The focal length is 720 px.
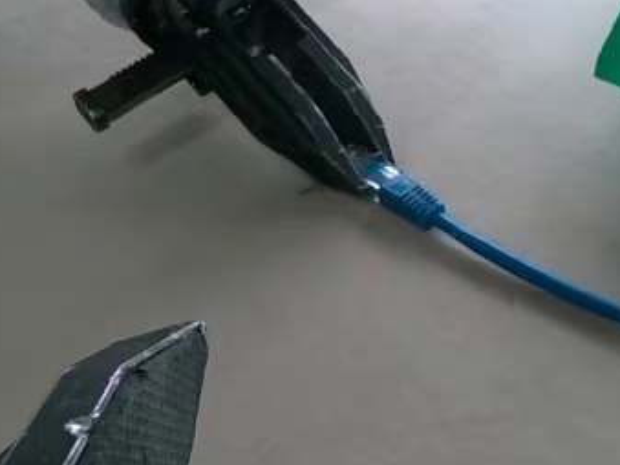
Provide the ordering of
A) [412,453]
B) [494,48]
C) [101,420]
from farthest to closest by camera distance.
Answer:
1. [494,48]
2. [412,453]
3. [101,420]

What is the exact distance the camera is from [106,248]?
242mm

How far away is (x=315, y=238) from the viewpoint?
234 millimetres

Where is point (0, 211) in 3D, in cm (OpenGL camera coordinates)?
(-10.5, 0.7, -25.9)

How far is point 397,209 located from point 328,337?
5.2cm

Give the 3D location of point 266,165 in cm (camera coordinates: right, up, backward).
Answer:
(-1.5, 2.3, -25.9)

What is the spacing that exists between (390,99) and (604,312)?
119 millimetres

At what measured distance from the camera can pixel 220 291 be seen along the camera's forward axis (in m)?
0.225

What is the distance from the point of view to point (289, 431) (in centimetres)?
19.0

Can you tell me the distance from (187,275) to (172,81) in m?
0.074

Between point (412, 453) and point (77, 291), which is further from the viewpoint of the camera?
point (77, 291)

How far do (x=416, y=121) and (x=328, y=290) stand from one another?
82 mm

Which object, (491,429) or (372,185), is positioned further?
(372,185)

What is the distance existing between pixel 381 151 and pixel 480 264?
0.182ft

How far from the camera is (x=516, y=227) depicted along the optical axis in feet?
0.742

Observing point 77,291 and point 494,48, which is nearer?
point 77,291

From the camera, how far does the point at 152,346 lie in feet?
0.290

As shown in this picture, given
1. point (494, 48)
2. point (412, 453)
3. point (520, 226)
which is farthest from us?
point (494, 48)

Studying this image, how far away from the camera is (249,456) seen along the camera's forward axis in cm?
18.7

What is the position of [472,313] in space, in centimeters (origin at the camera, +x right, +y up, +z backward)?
(4.8, -2.4, -20.7)

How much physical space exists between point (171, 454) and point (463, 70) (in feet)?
0.751

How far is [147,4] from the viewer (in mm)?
256

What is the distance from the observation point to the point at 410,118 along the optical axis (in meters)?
0.267
